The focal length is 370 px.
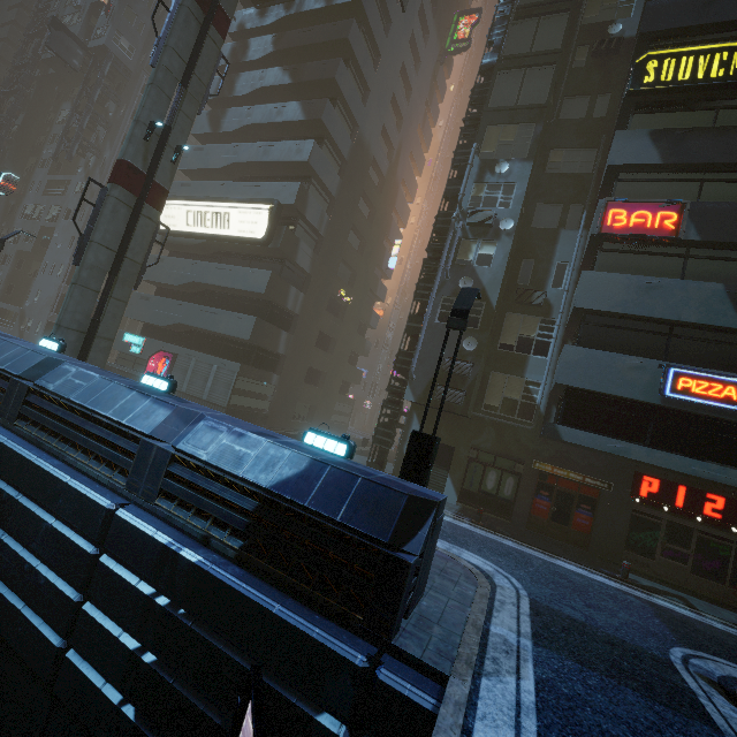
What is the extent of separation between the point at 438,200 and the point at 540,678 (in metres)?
60.5

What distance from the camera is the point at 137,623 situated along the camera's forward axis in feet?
22.2

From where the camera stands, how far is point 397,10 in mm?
28812

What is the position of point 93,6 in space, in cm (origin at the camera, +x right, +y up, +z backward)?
(-2944, 3882, -3950)

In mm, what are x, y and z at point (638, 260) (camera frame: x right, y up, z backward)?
(10128, 4038, -13820)

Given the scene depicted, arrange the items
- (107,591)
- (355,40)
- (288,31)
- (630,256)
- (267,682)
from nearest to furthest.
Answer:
(267,682) < (107,591) < (630,256) < (355,40) < (288,31)

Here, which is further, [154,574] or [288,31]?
[288,31]

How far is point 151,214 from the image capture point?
16406 millimetres

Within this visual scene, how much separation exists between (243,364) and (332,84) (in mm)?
19517

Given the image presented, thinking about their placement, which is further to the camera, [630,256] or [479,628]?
[630,256]

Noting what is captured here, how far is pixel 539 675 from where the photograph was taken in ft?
18.9

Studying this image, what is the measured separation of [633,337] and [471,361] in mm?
5967

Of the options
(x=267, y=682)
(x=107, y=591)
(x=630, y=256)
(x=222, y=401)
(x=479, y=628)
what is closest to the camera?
(x=267, y=682)

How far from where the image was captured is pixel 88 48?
37094 mm

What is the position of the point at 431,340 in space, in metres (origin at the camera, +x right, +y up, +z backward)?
(2.96, 1.33, -17.41)

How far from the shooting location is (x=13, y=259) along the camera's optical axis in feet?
133

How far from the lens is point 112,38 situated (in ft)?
120

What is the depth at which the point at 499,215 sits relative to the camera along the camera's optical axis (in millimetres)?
17406

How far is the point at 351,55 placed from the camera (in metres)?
25.5

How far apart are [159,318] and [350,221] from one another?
52.2 feet

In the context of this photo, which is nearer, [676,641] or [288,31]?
[676,641]

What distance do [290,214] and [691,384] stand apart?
22.9 m

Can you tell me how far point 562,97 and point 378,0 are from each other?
18.0 metres
